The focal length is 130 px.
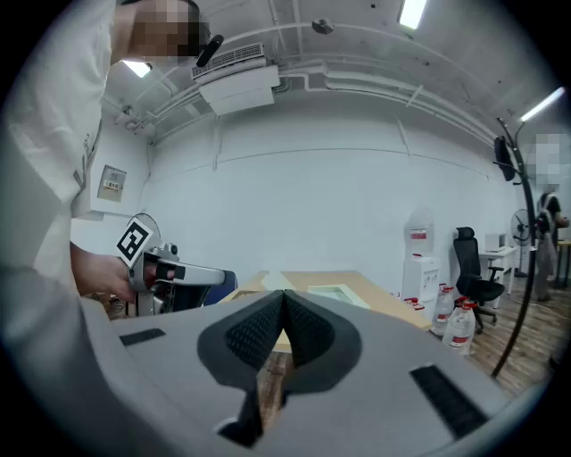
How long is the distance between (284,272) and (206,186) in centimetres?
150.1

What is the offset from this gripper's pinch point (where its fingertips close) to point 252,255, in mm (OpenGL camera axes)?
(-381, -287, -1350)

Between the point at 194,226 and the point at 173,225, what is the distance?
46.4 cm

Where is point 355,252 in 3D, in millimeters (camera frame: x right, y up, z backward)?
(718, -282, -1310)

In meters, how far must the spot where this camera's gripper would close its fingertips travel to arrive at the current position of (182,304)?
0.202

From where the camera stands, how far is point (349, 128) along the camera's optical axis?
1453mm

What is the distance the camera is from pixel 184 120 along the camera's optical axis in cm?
166.7

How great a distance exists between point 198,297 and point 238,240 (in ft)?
4.480

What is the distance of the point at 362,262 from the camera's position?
50.65 inches

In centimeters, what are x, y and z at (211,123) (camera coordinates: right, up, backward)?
(-125.5, 170.2, -177.1)

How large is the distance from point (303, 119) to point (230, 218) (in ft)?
5.350

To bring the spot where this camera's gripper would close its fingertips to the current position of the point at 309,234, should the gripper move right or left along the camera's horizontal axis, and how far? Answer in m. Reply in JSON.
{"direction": "right", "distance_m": 0.240}

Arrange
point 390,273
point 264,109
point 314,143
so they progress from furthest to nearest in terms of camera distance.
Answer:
point 264,109, point 314,143, point 390,273

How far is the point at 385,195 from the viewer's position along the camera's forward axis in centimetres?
131.5

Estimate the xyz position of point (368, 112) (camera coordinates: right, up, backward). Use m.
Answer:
(1.182, 1.651, -1.441)

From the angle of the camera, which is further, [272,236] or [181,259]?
[181,259]

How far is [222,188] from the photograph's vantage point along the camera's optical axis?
159.5 cm

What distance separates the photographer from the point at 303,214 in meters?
1.423

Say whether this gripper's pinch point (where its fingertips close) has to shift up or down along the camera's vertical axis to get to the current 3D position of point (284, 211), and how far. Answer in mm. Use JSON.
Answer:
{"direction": "up", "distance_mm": 207}

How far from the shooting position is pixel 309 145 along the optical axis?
4.907 feet

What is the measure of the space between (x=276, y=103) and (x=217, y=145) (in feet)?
3.639

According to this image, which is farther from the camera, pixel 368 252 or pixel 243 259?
pixel 243 259

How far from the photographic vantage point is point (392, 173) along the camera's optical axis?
1.324 metres

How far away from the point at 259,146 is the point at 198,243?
148.2 centimetres

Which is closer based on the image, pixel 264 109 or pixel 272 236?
pixel 272 236

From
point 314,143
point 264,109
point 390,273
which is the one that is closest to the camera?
point 390,273

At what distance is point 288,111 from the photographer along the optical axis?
160.2cm
